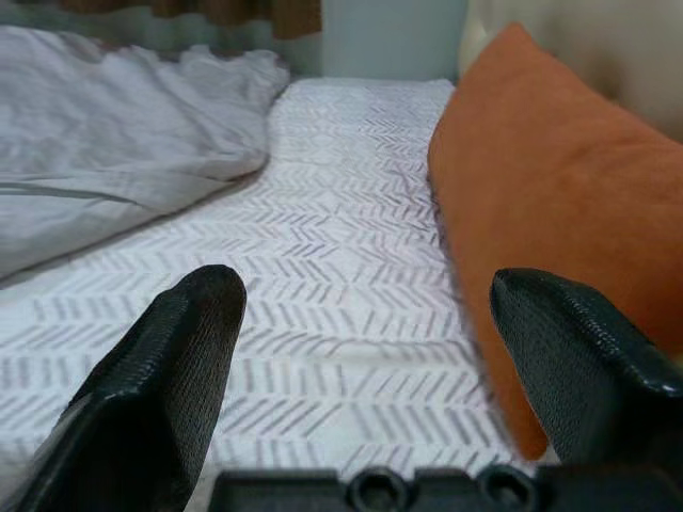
Okay, how far behind the spot at pixel (666,254) does the pillow located at (545,181) sit?
Answer:
9.7 cm.
Depth-wise, which is further back, the spot at pixel (69,315) or the spot at pixel (612,67)?
Answer:
The spot at pixel (612,67).
What's the straight distance from the pillow located at (545,181) over to the spot at pixel (666,254)?
Answer:
11.6 cm.
Depth reading at the spot at pixel (239,26)?
Answer:
96.7 cm.
